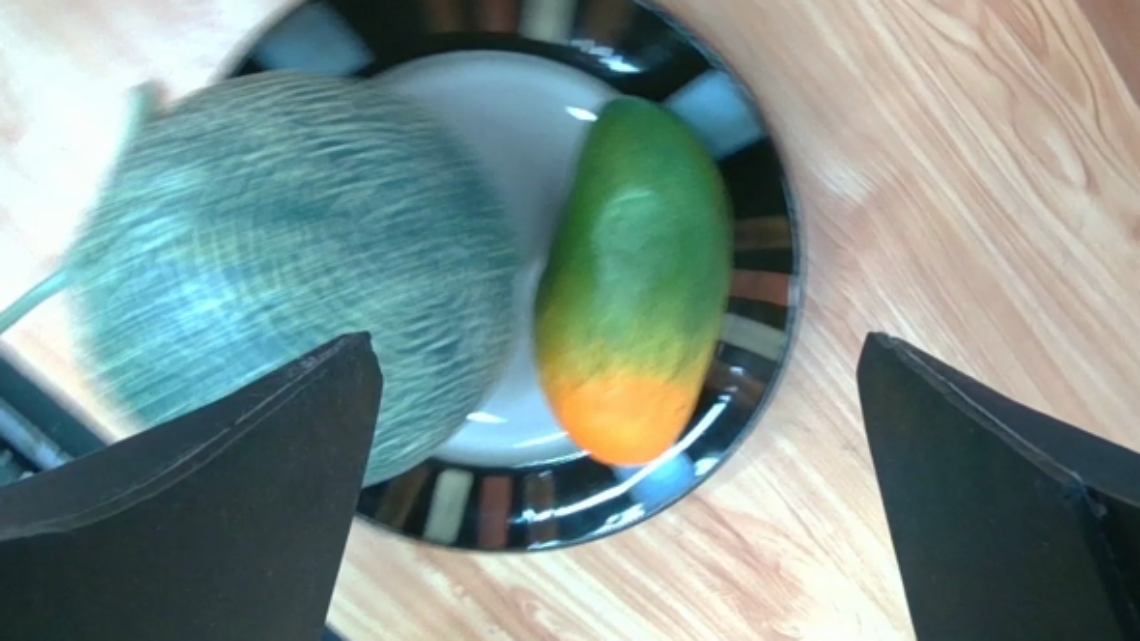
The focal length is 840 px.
physical length of the green-orange fruit (m) = 0.109
farther target (the plate, the melon) = plate
the green-orange fruit depth estimate (m) = 0.247
true width of the green-orange fruit (m) = 0.058
